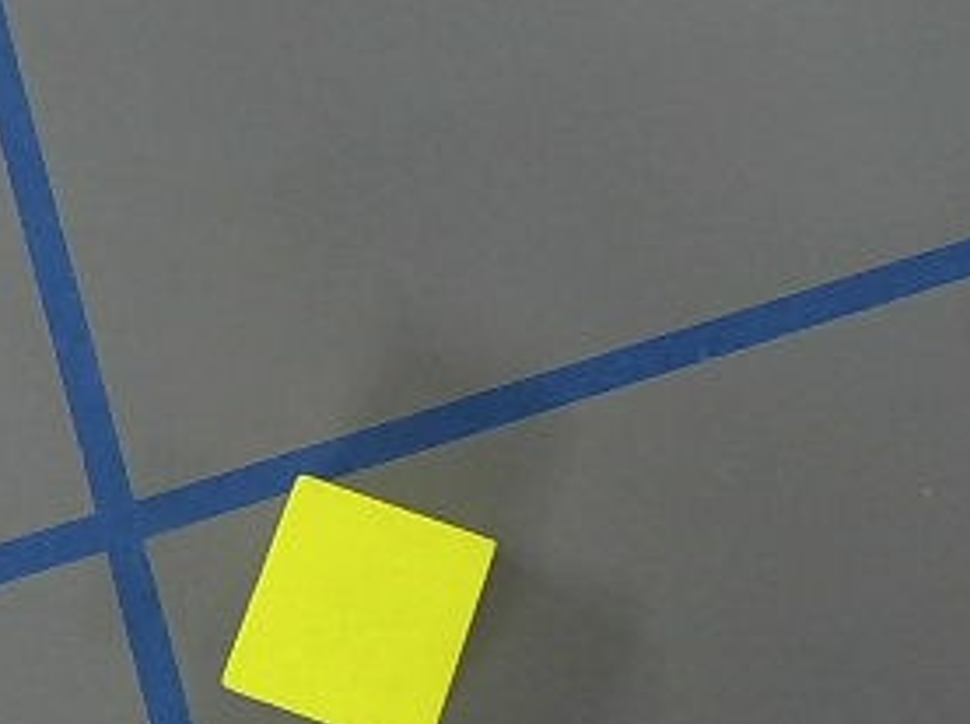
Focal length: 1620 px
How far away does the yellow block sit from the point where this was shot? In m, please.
0.380 metres
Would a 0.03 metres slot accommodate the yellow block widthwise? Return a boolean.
false
